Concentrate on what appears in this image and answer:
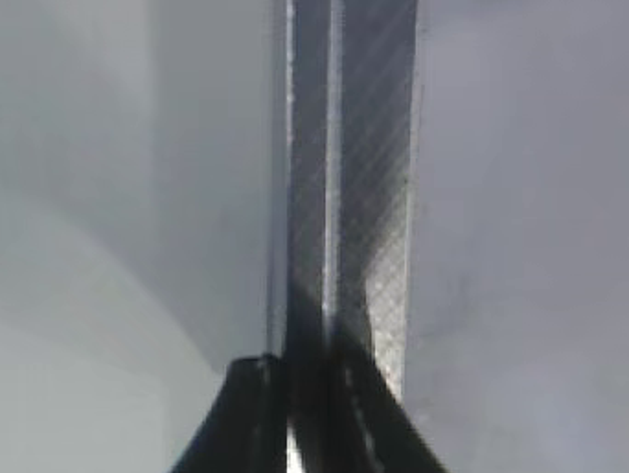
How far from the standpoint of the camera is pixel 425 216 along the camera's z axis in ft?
0.365

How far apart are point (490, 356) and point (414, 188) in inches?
1.03

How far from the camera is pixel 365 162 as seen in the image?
108 mm

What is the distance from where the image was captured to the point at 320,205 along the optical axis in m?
0.110

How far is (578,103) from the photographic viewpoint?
108 mm

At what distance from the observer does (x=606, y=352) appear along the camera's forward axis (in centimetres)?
12.2

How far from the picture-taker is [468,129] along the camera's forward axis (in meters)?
0.108

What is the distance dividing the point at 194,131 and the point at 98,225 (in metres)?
0.018

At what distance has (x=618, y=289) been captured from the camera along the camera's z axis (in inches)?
4.67

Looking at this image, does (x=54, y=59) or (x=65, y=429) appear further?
(x=65, y=429)

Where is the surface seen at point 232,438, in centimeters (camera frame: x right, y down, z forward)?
(-0.9, 2.1, 9.5)

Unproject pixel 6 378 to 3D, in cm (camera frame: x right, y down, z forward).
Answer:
(-4.1, 1.9, 12.1)

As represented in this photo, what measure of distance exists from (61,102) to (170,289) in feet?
0.093

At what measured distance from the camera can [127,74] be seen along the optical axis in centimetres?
10.5

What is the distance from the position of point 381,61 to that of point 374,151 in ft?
0.036

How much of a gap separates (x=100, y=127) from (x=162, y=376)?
36 mm

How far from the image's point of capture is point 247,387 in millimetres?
106

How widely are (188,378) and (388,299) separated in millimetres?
30

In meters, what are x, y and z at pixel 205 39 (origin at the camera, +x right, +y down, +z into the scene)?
(-0.013, -0.023, 0.103)
